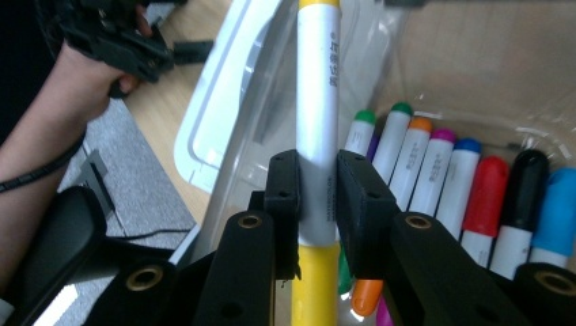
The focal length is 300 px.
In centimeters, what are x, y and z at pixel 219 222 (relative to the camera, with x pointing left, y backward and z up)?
(2.7, -11.8, -2.4)

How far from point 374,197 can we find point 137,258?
0.509m

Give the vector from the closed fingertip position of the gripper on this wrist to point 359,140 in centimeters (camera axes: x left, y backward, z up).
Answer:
(-3.8, -8.2, 2.1)

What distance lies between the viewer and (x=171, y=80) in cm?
32.8

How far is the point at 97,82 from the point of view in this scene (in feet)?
0.966

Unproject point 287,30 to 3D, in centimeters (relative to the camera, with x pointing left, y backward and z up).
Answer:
(0.0, -12.0, 5.4)

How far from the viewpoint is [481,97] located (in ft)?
0.655

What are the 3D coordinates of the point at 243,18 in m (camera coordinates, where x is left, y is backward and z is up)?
(0.043, -0.292, 0.143)

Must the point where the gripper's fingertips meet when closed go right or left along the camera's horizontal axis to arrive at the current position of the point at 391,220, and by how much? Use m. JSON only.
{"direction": "right", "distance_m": 0.017}

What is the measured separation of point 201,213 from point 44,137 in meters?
0.196

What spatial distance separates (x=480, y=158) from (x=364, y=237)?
0.158 metres

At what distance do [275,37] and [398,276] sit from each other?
0.327ft

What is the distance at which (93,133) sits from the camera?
4.571 ft

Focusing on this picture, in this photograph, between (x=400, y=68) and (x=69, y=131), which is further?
(x=69, y=131)

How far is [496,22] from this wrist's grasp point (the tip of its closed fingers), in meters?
0.108

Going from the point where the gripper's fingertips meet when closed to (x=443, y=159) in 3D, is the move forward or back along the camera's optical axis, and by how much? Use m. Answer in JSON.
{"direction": "forward", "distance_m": 0.073}

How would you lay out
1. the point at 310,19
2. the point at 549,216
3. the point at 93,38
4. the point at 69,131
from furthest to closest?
the point at 69,131 → the point at 93,38 → the point at 549,216 → the point at 310,19

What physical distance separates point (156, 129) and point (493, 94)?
0.309m

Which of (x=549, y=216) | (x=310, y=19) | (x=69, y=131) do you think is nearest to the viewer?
(x=310, y=19)

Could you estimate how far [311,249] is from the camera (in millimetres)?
101

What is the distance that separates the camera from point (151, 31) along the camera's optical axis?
0.314 meters

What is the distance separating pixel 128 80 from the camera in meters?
0.323

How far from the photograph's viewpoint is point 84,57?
281 mm

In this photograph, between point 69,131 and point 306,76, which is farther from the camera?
point 69,131

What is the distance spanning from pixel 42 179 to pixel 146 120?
13.5 cm

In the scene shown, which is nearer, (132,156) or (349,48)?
(349,48)

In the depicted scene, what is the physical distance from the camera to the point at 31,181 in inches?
12.64
